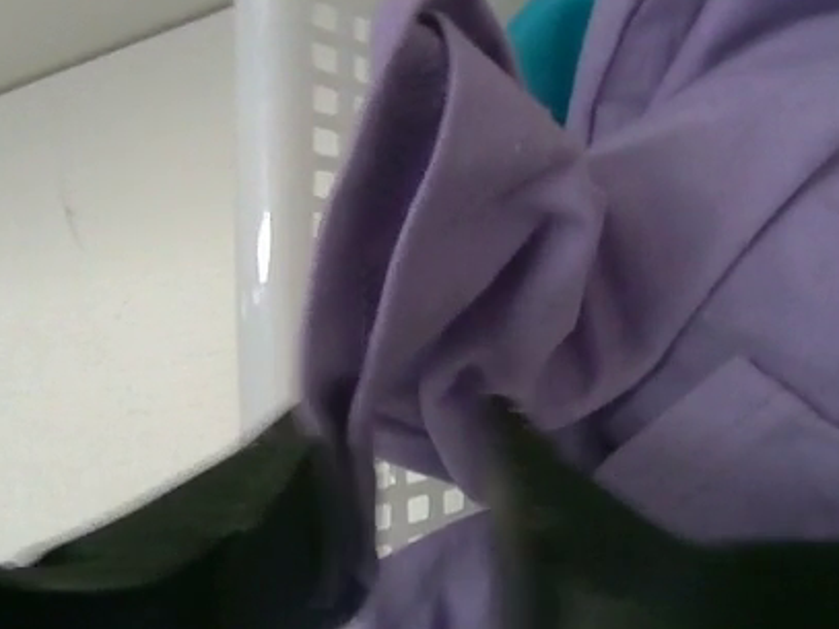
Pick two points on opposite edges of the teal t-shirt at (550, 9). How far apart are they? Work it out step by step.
Physical size: about 1.8 cm
Edges: (526, 3), (588, 20)
Size in pixels = sqrt((588 - 526)^2 + (20 - 3)^2) = 64 px
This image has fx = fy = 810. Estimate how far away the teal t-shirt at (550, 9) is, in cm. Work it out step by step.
Depth = focal length * physical size / size in pixels = 810 * 1.8 / 64 = 22.8 cm
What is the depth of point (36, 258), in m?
0.395
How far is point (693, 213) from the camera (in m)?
0.183
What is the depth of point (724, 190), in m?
0.181
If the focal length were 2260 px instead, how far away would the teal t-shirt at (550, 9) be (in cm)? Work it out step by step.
Depth = focal length * physical size / size in pixels = 2260 * 1.8 / 64 = 63.6 cm
